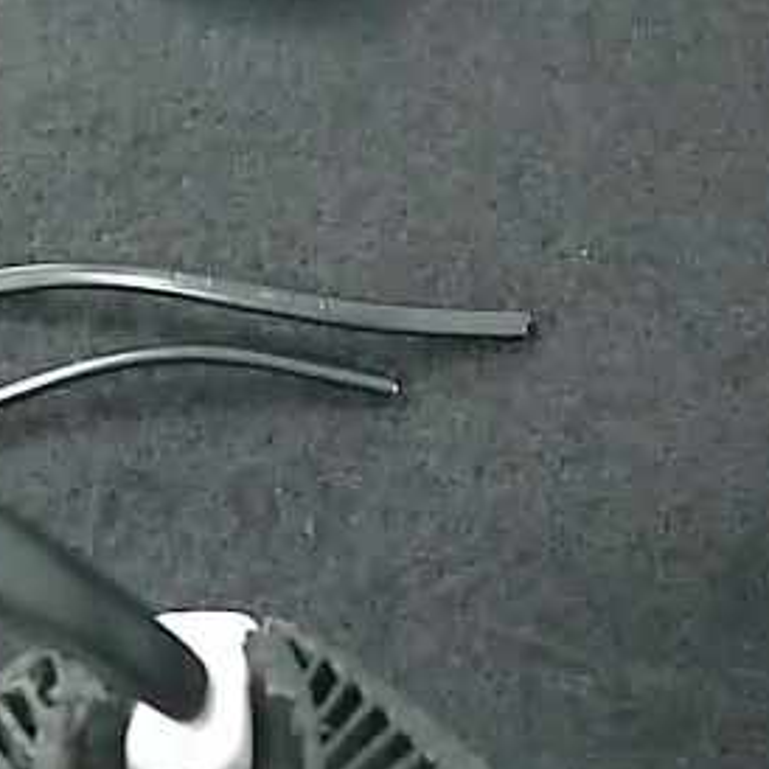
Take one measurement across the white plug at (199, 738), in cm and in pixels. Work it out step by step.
True span ≈ 1.2 cm
Edges: (124, 738), (251, 738)
Span in pixels = 251 − 124 = 127 px
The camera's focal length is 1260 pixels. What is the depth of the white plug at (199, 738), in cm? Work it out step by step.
Distance = focal length × true span / span in pixels = 1260 × 1.2 / 127 = 11.9 cm
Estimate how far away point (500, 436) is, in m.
0.206
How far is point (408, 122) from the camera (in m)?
0.225
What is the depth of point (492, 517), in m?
0.203
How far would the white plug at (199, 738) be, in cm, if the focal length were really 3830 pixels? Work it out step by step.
Distance = focal length × true span / span in pixels = 3830 × 1.2 / 127 = 36.2 cm
